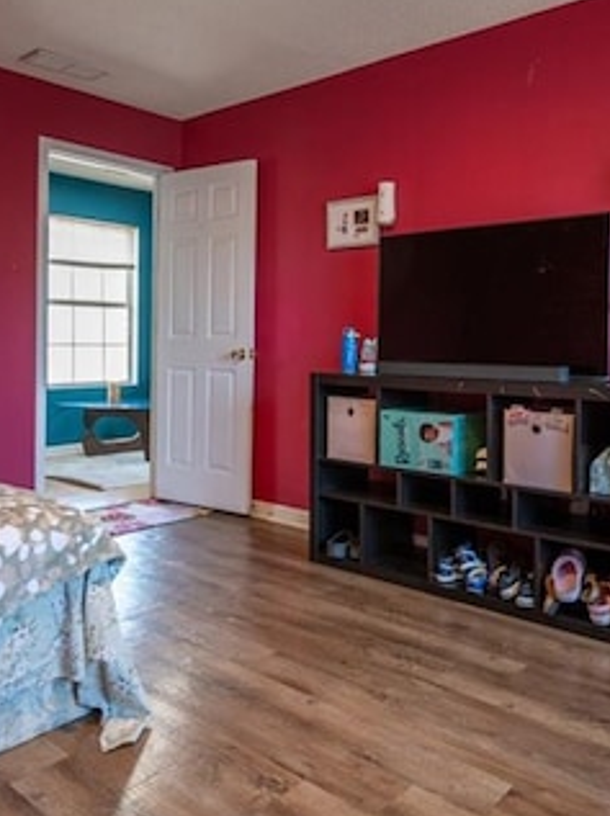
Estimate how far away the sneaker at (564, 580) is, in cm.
273.4
